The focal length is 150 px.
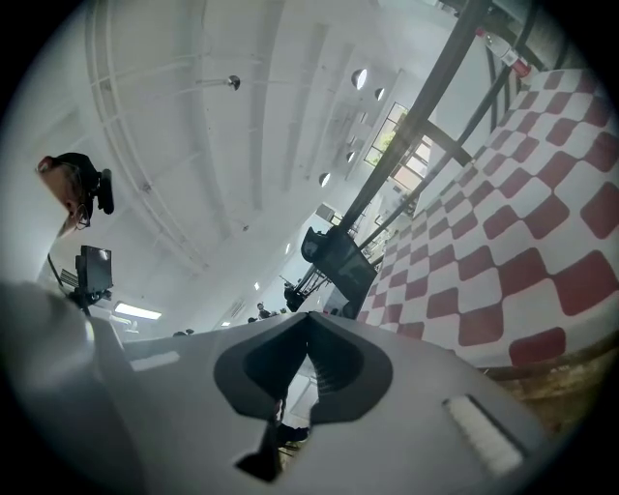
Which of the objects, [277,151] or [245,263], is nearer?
[277,151]

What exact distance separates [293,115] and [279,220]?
11.491 feet

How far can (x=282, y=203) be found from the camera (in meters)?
5.25

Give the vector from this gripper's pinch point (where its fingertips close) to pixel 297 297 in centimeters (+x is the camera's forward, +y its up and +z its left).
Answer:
(283.9, -104.9, 25.9)

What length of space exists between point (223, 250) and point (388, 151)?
4.65 meters

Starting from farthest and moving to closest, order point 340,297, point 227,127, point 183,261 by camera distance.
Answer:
point 183,261
point 227,127
point 340,297

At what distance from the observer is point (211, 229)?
360.4cm

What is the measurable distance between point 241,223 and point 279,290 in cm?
273.9

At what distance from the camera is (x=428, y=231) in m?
0.48

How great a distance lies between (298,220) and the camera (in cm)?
594.2

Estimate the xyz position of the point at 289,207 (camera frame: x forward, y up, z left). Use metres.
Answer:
(5.516, 1.428, 0.789)

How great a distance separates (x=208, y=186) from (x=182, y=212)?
32.59 inches

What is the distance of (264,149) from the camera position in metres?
3.46

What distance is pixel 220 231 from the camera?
3.97 m

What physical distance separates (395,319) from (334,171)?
279.03 inches

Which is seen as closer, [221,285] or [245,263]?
[221,285]

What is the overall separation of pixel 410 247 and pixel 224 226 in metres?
4.63

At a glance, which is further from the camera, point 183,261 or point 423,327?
point 183,261

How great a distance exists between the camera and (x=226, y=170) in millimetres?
2981

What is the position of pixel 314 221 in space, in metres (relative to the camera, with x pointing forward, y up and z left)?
(6.319, 0.983, -0.201)

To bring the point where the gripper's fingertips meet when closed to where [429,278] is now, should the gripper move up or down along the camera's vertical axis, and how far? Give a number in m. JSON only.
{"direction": "down", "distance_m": 0.049}

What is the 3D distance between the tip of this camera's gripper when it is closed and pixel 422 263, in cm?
50.9

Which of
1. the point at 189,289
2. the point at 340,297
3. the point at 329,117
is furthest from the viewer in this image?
the point at 329,117

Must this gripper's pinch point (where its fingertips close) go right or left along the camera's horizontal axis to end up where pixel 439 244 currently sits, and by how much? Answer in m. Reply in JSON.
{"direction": "right", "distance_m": 0.431}

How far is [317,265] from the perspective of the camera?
1312mm

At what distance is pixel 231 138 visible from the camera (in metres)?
2.56

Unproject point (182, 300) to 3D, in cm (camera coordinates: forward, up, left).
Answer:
(326.4, -160.0, 366.1)
